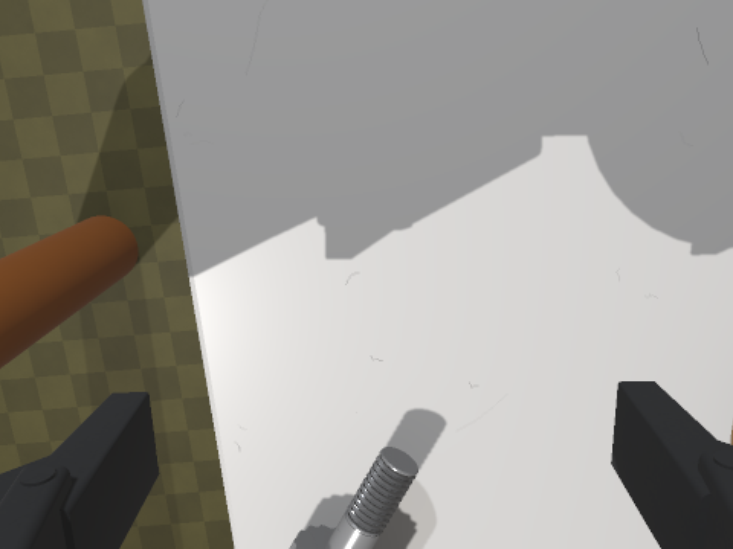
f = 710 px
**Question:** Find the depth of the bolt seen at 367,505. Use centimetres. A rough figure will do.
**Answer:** 19

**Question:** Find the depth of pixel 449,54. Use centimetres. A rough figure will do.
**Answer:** 18

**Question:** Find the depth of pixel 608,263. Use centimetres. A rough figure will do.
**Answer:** 19

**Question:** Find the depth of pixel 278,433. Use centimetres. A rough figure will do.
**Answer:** 21

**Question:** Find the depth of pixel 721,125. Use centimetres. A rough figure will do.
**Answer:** 18

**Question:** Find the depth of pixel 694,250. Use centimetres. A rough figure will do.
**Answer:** 19

